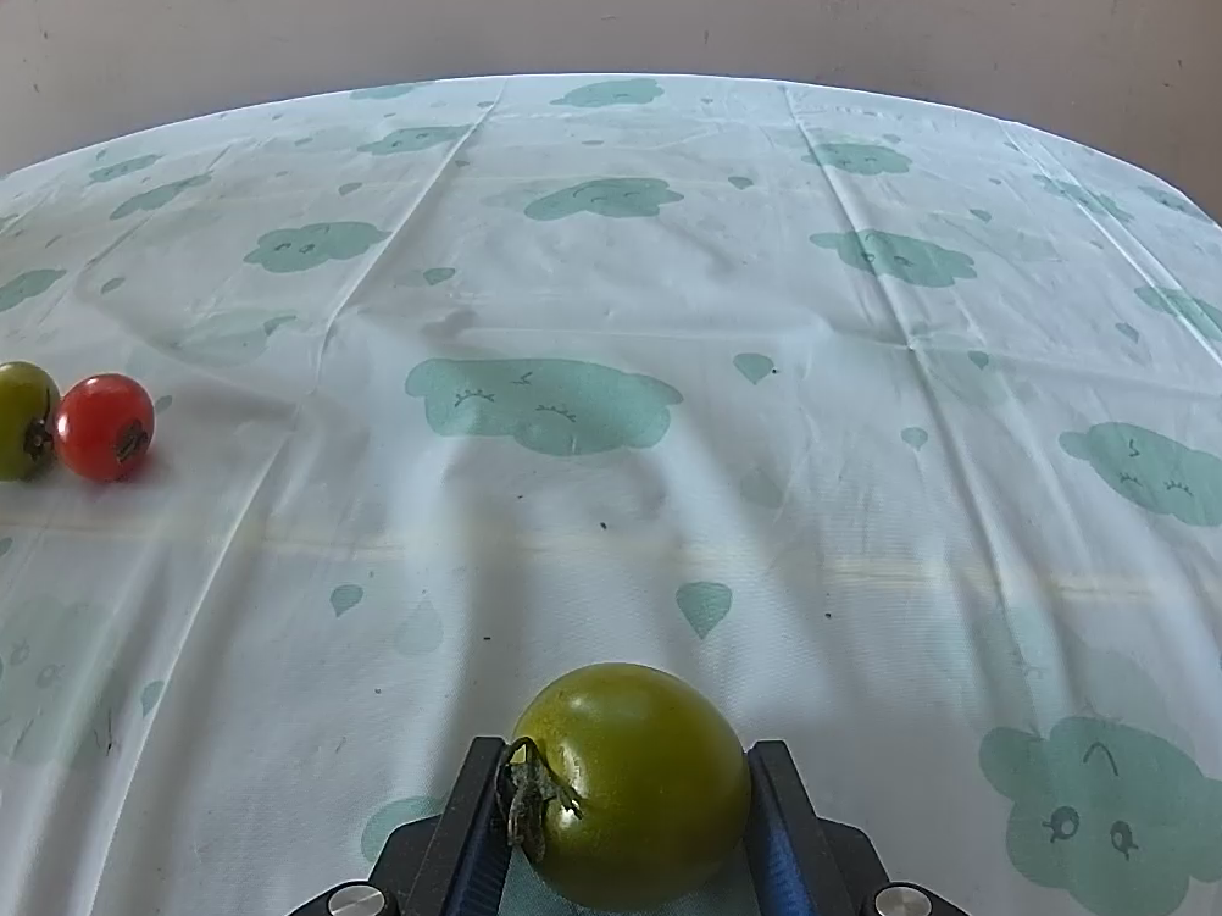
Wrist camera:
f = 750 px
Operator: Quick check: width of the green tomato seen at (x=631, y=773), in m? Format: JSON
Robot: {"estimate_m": 0.033}
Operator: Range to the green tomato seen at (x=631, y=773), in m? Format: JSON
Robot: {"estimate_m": 0.096}
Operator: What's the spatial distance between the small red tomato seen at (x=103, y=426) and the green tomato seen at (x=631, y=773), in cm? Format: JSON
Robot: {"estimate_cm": 16.9}
